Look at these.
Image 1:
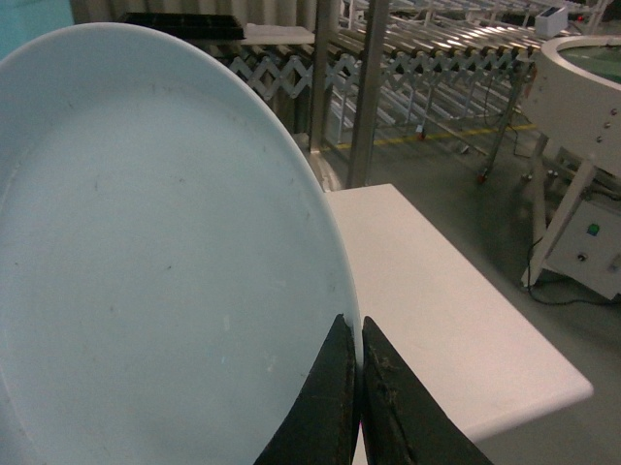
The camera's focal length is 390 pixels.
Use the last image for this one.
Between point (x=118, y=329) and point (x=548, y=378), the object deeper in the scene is point (x=548, y=378).
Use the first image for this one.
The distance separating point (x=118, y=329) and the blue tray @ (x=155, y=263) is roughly 0.029 meters.
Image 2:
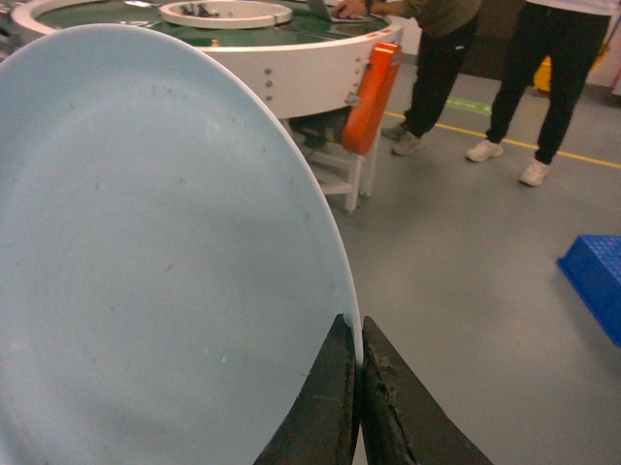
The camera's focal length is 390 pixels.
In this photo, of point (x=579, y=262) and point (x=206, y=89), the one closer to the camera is point (x=206, y=89).
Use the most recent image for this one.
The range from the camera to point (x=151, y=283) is 0.129 meters.
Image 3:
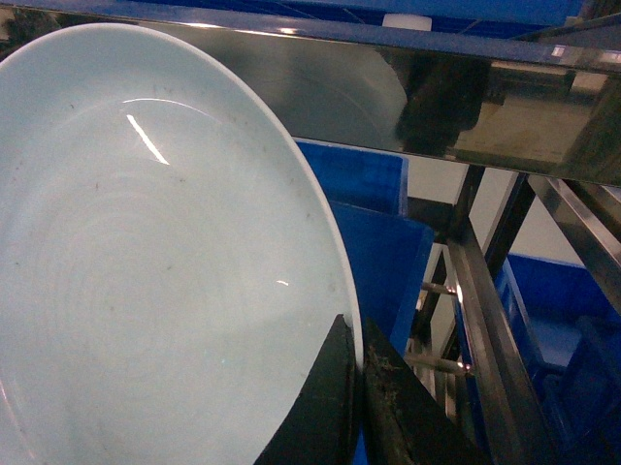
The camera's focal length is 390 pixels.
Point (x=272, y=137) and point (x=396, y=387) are 0.063 meters apart.
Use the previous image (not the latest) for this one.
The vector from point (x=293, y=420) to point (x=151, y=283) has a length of 0.083 meters.
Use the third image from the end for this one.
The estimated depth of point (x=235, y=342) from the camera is 0.112 meters.
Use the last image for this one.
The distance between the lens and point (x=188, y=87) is 0.108 meters.
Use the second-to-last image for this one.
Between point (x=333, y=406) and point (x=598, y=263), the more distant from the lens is point (x=598, y=263).
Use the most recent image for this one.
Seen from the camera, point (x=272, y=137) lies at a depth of 0.094 meters.
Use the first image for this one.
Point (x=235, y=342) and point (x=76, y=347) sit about 0.071 meters from each other.
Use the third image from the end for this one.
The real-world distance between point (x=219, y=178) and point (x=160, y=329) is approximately 0.055 meters.
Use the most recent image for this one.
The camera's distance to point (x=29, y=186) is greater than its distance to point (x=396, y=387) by 0.068 meters.
